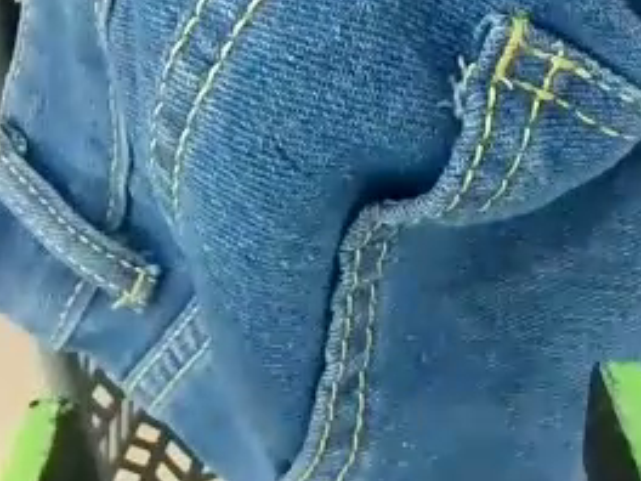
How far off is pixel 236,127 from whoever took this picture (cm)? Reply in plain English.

About 12.2cm.

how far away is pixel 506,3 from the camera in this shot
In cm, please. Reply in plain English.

Roughly 10.8cm from the viewpoint.

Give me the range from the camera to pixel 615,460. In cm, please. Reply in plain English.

It's 12.0cm away.

